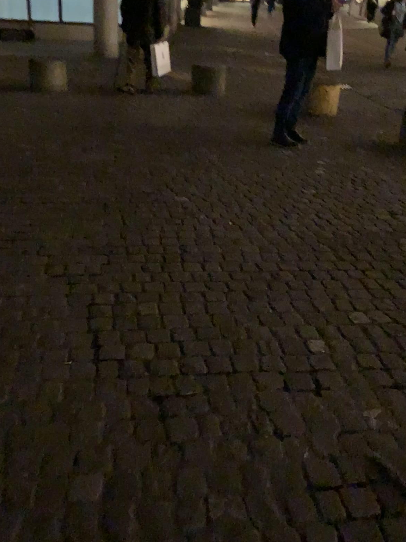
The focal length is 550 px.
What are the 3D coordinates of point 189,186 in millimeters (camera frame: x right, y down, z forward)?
(-102, -624, 4032)

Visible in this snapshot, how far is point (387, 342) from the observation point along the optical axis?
2.31 m

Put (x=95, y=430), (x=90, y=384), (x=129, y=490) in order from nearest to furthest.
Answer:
1. (x=129, y=490)
2. (x=95, y=430)
3. (x=90, y=384)

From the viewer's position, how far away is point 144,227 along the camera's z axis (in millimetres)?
3256

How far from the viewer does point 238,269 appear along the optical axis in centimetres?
283

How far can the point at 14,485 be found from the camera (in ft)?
5.02

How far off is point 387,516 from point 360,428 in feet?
1.11

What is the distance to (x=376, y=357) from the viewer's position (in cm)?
220

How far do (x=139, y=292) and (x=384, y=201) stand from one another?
7.32 feet

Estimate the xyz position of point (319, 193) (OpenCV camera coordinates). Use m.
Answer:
(0.86, -0.57, 4.06)

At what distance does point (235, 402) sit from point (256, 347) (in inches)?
14.0

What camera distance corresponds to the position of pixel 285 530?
1.46 meters

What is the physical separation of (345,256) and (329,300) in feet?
1.81

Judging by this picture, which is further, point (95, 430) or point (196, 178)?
point (196, 178)

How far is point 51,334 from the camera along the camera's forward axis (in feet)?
7.22

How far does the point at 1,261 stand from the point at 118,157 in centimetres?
209

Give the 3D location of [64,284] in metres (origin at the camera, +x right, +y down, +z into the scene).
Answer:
(-0.65, 0.06, 2.57)

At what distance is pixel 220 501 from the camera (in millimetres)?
1527

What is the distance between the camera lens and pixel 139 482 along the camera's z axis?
5.13 feet

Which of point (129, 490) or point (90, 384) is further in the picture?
point (90, 384)

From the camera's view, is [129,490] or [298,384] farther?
[298,384]

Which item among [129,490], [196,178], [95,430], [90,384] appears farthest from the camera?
[196,178]

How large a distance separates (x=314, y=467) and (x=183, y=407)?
457 millimetres
